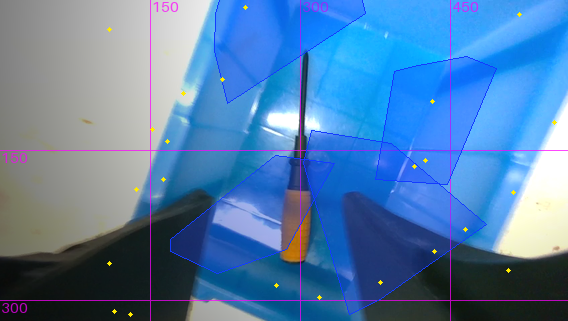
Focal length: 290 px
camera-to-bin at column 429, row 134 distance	211 mm
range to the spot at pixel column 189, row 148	149 mm
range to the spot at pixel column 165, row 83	245 mm
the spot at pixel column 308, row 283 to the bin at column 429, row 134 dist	146 mm
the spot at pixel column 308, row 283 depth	230 mm
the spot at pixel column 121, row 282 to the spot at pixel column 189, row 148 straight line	89 mm
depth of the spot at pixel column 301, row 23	234 mm
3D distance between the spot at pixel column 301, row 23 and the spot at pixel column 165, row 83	124 mm
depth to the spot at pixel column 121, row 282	68 mm
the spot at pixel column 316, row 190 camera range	240 mm
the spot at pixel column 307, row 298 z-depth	212 mm
